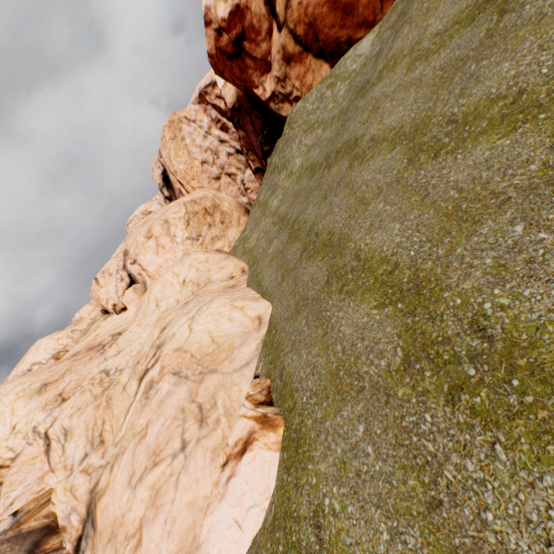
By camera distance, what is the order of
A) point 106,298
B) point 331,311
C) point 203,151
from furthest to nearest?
point 203,151
point 106,298
point 331,311

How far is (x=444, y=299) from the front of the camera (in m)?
3.57

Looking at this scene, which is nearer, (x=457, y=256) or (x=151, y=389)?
(x=457, y=256)

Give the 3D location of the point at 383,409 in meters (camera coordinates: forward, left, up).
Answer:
(3.54, -1.36, -1.70)

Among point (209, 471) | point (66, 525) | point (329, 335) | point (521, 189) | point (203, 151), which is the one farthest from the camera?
point (203, 151)

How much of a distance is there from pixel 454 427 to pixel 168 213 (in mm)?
29102

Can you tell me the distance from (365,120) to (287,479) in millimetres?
10193

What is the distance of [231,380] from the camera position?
8.16 meters

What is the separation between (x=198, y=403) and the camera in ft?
26.2

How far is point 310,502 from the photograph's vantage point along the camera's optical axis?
3730 mm

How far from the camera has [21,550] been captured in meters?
8.94

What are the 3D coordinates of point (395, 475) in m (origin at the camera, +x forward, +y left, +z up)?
(3.01, -1.29, -2.16)

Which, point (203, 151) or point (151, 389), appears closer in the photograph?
point (151, 389)

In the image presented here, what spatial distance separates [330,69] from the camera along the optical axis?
19391 millimetres

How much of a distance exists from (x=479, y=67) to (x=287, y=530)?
8.51 meters

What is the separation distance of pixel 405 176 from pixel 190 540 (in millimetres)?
8689

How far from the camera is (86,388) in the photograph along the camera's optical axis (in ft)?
42.5

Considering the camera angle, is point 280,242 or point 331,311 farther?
point 280,242

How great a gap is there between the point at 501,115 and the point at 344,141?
21.8 feet

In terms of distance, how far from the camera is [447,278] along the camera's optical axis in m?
3.67

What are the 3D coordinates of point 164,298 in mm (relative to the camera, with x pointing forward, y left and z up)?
(17375, 7031, -1330)

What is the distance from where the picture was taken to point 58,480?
9.14 metres

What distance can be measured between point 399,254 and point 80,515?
37.8 feet
